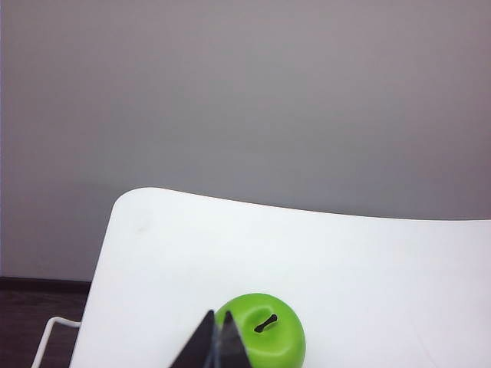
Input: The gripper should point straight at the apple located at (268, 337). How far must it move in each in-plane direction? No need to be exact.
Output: It needs 2 centimetres to the right and 14 centimetres down.
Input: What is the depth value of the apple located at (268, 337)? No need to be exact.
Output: The depth is 26 centimetres.
